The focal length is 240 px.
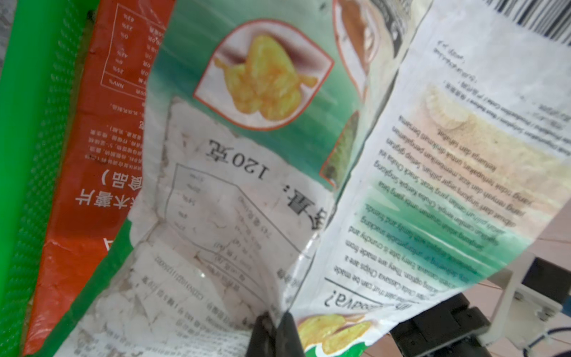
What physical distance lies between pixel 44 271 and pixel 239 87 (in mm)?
210

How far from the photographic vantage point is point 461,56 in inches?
4.73

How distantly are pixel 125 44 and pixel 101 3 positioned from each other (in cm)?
2.5

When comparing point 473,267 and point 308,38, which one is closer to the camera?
point 308,38

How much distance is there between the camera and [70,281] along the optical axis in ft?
0.58

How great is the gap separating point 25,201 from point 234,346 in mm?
155

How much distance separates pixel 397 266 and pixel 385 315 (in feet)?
0.09

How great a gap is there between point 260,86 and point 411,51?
8.0 centimetres

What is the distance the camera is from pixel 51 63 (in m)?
0.15

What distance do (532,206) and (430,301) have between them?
0.07 m

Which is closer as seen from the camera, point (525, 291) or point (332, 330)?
point (332, 330)

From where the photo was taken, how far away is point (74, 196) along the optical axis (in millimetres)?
174

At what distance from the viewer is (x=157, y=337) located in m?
0.09

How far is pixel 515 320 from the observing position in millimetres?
199

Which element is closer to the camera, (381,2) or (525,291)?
(381,2)

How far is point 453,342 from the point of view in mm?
186

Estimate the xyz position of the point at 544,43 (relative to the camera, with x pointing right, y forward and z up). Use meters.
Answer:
(0.121, 0.121, 0.059)

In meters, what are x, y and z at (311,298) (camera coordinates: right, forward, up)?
(0.012, 0.109, -0.051)

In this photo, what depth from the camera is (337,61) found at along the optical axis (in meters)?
0.07

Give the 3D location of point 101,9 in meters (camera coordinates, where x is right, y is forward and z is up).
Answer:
(-0.128, 0.164, 0.109)

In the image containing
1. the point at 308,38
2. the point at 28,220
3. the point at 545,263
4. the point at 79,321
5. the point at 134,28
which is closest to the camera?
the point at 308,38

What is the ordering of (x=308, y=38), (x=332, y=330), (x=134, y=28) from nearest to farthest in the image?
1. (x=308, y=38)
2. (x=332, y=330)
3. (x=134, y=28)

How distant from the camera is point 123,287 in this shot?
91 mm
